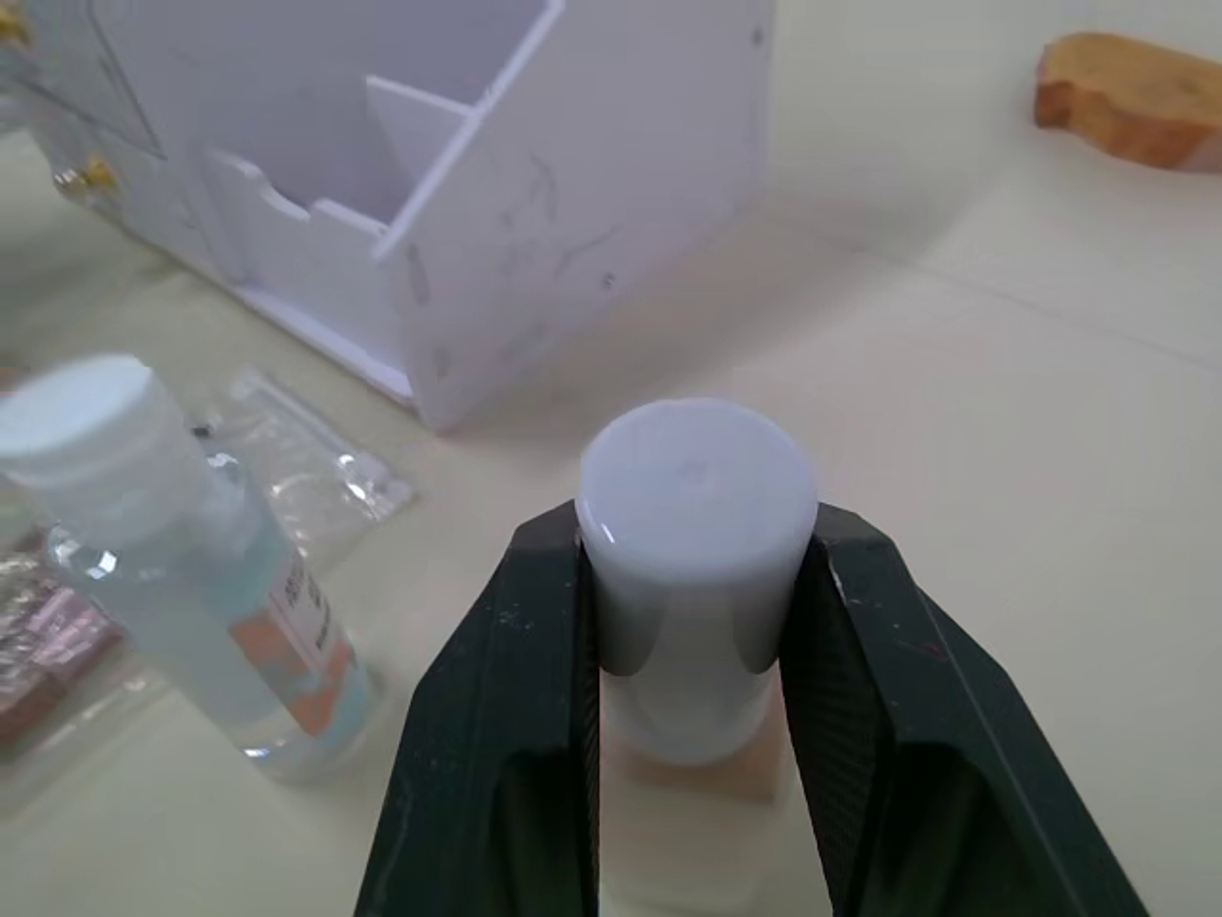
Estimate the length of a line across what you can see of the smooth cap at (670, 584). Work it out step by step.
True size ~ 2.2 cm
Edge pixels: (598, 597), (803, 561)
Size in pixels = sqrt((803 - 598)**2 + (597 - 561)**2) = 208 px
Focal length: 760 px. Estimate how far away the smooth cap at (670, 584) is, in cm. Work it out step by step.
Distance from the camera = focal length * true size / size in pixels = 760 * 2.2 / 208 = 8.0 cm
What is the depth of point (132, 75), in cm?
22.9
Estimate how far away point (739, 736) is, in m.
0.10
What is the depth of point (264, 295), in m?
0.28
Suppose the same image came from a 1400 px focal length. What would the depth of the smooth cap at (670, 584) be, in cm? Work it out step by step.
Distance from the camera = focal length * true size / size in pixels = 1400 * 2.2 / 208 = 14.8 cm
